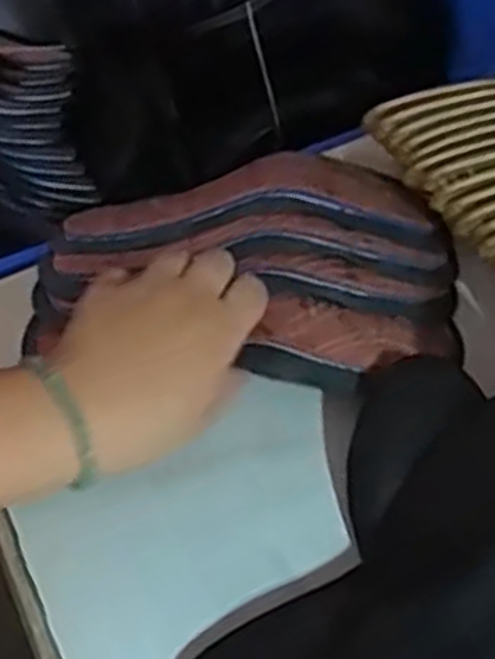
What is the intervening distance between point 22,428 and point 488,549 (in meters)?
0.207

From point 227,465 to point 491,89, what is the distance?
0.907 ft

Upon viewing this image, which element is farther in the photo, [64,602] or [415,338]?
[415,338]

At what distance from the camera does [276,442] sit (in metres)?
0.501

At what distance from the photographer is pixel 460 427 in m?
0.458

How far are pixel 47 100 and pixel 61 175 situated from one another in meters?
0.052

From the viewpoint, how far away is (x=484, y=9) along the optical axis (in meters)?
0.788

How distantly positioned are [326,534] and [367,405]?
7.1 centimetres

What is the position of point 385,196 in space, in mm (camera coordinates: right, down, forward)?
(83, -80, 560)

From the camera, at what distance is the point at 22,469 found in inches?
15.71

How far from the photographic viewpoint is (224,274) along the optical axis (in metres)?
0.482

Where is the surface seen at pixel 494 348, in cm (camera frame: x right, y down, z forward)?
(13.7, 1.0, 52.0)

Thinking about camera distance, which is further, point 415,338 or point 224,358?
point 415,338

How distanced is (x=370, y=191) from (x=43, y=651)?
314mm

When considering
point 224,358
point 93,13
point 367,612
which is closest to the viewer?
point 367,612

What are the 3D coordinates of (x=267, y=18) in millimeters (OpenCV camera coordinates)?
(17, -260, 773)

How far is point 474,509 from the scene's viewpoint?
1.372 ft

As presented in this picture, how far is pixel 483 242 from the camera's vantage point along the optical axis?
20.69 inches

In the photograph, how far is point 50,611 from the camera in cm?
45.5

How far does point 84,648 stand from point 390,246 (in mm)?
272

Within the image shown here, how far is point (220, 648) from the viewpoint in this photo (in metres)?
0.435

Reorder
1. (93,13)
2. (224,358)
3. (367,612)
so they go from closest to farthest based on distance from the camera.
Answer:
(367,612) → (224,358) → (93,13)
